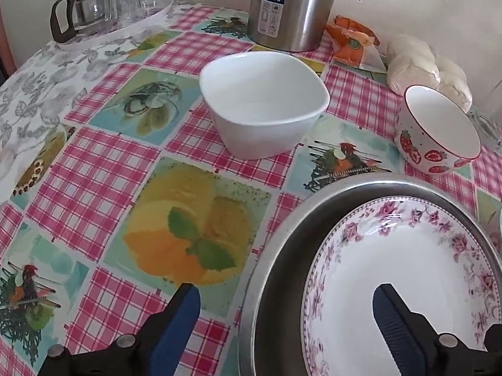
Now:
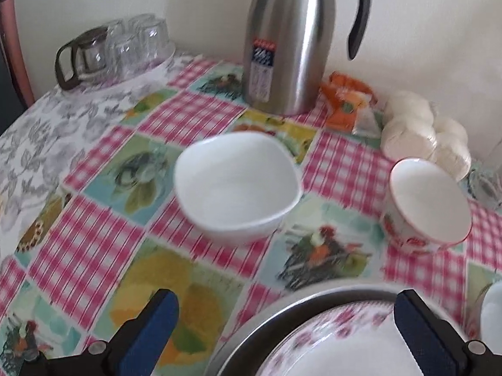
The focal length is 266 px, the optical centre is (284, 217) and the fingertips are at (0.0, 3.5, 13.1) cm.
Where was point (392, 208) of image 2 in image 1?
[409, 123]
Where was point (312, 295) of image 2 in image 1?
[353, 185]
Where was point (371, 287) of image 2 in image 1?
[407, 183]
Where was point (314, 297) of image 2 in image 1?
[355, 188]
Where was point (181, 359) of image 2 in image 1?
[209, 278]
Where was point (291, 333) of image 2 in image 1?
[339, 222]
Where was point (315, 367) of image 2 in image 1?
[361, 266]
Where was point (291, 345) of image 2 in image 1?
[339, 237]
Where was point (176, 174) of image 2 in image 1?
[200, 85]
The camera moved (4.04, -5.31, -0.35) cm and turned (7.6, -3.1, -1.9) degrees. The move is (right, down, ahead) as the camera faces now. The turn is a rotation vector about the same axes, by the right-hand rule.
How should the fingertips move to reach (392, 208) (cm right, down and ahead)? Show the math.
In image 1: (409, 123)
Lens distortion: too large to triangulate
Depth by eye ≈ 25.1 cm
Right of the camera ≈ 10.8 cm
Down from the camera ≈ -0.9 cm
Offset = (right, down, depth) - fingertips = (10.8, -0.9, 25.1) - (0.0, 3.5, 13.1) = (10.8, -4.4, 12.0) cm
Would the fingertips close on that exact spot? no
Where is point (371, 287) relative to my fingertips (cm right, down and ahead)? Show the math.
In image 1: (407, 183)
Lens distortion: too large to triangulate
Depth by eye ≈ 19.3 cm
Right of the camera ≈ 6.8 cm
Down from the camera ≈ 5.4 cm
Offset = (right, down, depth) - fingertips = (6.8, 5.4, 19.3) - (0.0, 3.5, 13.1) = (6.8, 1.9, 6.2) cm
Would the fingertips close on that exact spot? no
